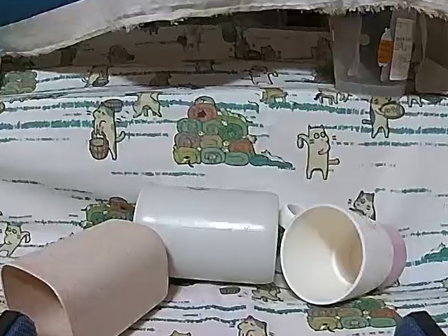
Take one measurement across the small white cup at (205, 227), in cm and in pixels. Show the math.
Real size ≈ 7.3 cm
Edges: (202, 279), (208, 188)
Size in the image = √((208 - 202)² + (279 - 188)²) = 91 px
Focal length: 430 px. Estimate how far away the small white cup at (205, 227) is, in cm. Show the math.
Distance from the camera = focal length × real size / size in the image = 430 × 7.3 / 91 = 34.5 cm
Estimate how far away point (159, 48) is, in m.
0.518
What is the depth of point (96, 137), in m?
0.388
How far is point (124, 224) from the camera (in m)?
0.312
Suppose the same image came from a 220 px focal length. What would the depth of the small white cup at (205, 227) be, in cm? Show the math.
Distance from the camera = focal length × real size / size in the image = 220 × 7.3 / 91 = 17.6 cm
